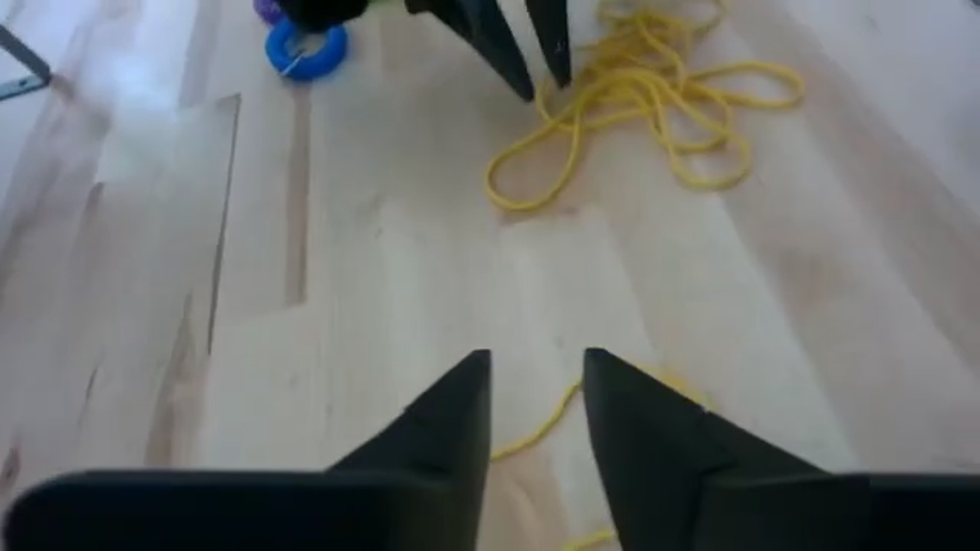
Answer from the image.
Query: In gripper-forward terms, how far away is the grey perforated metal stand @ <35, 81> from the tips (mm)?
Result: ~267 millimetres
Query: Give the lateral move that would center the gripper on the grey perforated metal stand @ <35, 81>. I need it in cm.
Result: 32.6 centimetres left
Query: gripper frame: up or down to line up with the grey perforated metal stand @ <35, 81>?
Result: up
